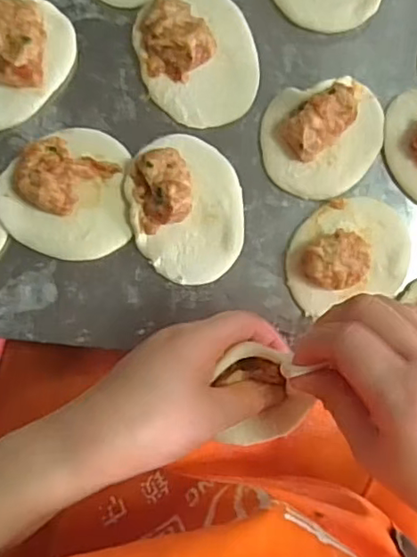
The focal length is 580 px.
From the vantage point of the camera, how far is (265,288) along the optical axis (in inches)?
16.64

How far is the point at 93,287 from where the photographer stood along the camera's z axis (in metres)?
0.42

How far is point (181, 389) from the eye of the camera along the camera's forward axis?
11.86 inches

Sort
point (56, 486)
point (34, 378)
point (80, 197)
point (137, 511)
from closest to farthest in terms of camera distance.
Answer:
point (56, 486), point (137, 511), point (80, 197), point (34, 378)

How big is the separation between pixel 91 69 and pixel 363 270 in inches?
9.26

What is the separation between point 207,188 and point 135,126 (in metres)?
0.07

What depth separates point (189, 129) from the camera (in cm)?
42.5

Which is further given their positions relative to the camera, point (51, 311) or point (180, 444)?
point (51, 311)

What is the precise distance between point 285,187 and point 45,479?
0.25 meters

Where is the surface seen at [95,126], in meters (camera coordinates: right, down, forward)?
(-0.077, -0.104, 0.421)

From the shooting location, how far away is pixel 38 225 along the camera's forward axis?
1.335ft

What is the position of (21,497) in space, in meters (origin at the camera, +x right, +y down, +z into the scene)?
(-0.085, 0.101, 0.271)

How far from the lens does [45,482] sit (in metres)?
0.27

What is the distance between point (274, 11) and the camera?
17.10 inches

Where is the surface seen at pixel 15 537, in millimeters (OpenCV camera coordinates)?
(-89, 121, 274)

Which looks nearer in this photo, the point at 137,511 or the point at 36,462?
the point at 36,462

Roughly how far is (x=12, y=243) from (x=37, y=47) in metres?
0.13

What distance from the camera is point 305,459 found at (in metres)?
0.47

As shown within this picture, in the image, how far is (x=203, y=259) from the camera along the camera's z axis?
41.4cm

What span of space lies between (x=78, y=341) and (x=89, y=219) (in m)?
0.09

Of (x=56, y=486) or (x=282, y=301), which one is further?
(x=282, y=301)

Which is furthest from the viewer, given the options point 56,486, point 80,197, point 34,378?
point 34,378

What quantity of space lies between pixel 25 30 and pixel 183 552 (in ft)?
1.08
